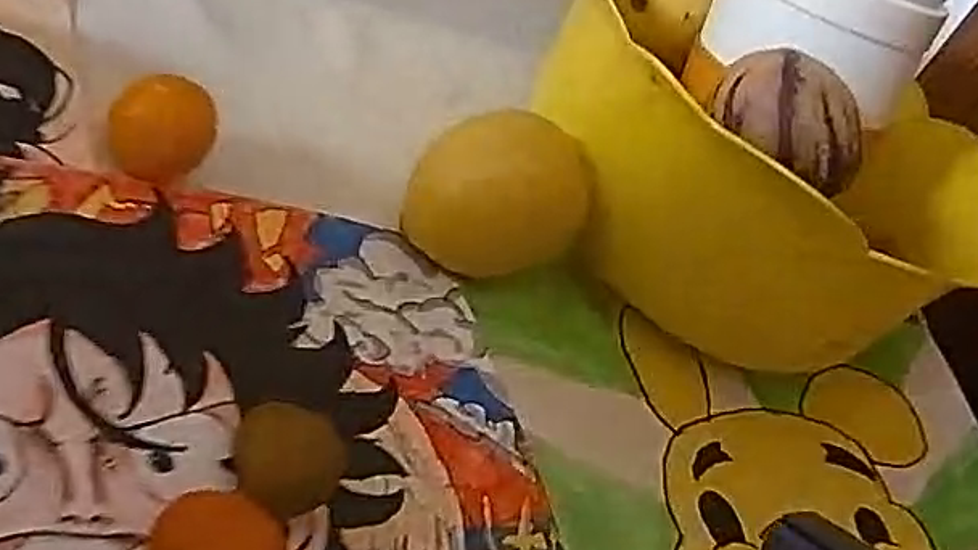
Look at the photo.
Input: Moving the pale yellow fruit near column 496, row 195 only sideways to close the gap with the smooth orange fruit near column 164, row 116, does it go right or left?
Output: Left.
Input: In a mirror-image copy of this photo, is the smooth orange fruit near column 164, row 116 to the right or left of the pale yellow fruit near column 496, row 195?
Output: Right.
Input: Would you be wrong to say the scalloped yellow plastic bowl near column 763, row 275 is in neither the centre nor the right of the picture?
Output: Yes.
